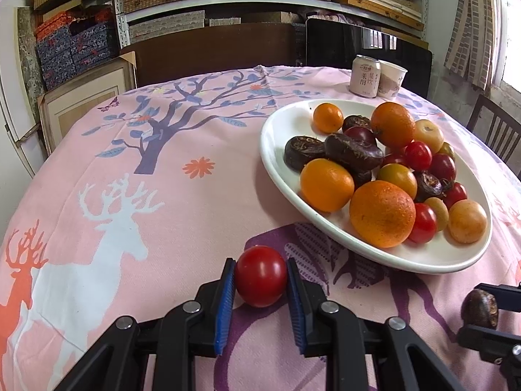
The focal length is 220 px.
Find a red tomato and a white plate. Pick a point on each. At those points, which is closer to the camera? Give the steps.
Red tomato: pixel (259, 270), depth ~ 10.5 cm
White plate: pixel (441, 255), depth ~ 13.3 cm
Compare the depths: 10.5 < 13.3
Closer to the camera: red tomato
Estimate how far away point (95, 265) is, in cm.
13.4
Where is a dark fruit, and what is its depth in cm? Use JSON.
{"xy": [302, 150], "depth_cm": 18.5}
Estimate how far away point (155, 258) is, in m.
0.145
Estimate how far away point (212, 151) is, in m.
0.235
